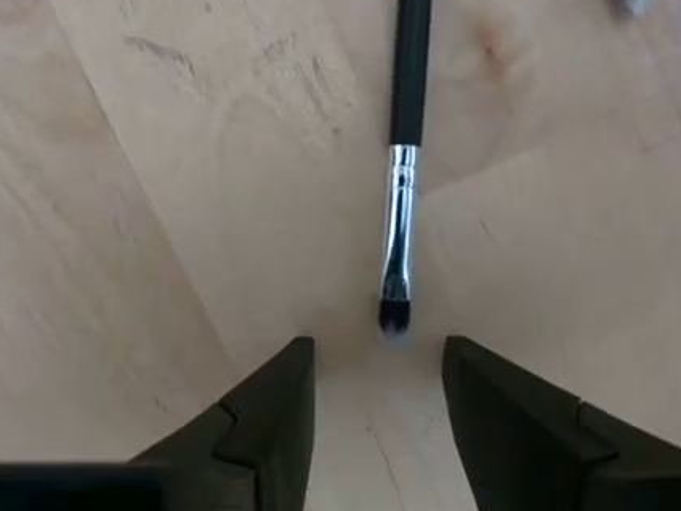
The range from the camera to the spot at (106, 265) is 10.0 cm.
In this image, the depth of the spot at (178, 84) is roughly 9.7 cm.
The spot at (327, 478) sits 11.0 cm from the camera.
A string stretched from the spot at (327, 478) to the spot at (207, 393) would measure 3.2 cm.
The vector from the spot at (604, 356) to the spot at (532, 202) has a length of 3.7 cm.
